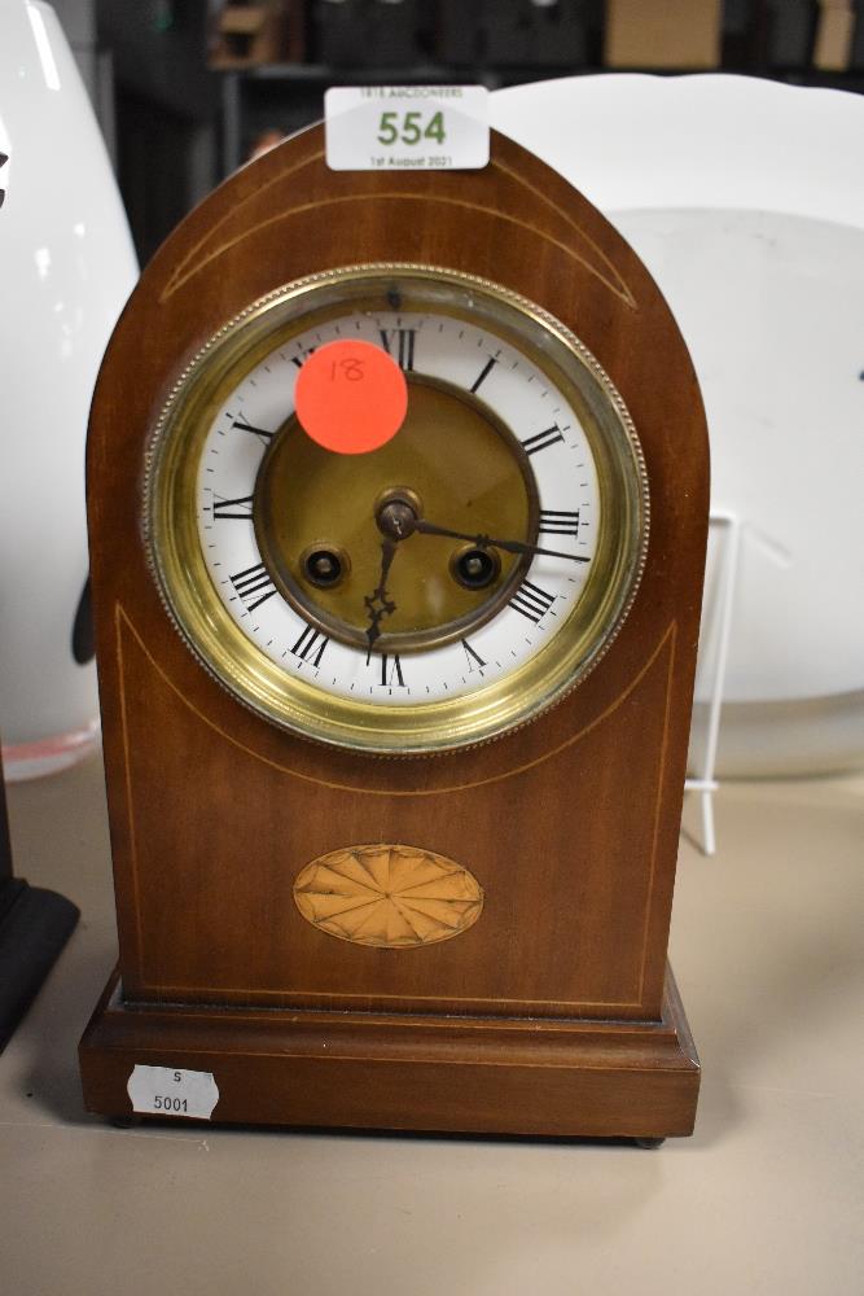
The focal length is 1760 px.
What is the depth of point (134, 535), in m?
0.491
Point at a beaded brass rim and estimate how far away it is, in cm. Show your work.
Location: (298, 692)
Edges: (147, 471), (644, 560)
Size in pixels = √((644 - 147)² + (560 - 471)²) = 505 px
Real size ≈ 13.9 cm
Distance from the camera = focal length × real size / size in pixels = 1760 × 13.9 / 505 = 48.4 cm
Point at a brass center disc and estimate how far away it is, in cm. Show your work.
Location: (350, 513)
Edges: (267, 565), (529, 474)
Size in pixels = √((529 - 267)² + (565 - 474)²) = 277 px
Real size ≈ 7.8 cm
Distance from the camera = focal length × real size / size in pixels = 1760 × 7.8 / 277 = 49.6 cm
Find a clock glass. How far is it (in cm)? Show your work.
Location: (398, 522)
Edges: (145, 511), (647, 519)
Size in pixels = √((647 - 145)² + (519 - 511)²) = 502 px
Real size ≈ 14.0 cm
Distance from the camera = focal length × real size / size in pixels = 1760 × 14.0 / 502 = 49.1 cm
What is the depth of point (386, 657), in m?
0.504
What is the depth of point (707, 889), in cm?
68.0
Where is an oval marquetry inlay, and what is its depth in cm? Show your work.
Location: (387, 896)
Edges: (294, 891), (482, 902)
Size in pixels = √((482 - 294)² + (902 - 891)²) = 188 px
Real size ≈ 5.6 cm
Distance from the camera = focal length × real size / size in pixels = 1760 × 5.6 / 188 = 52.4 cm
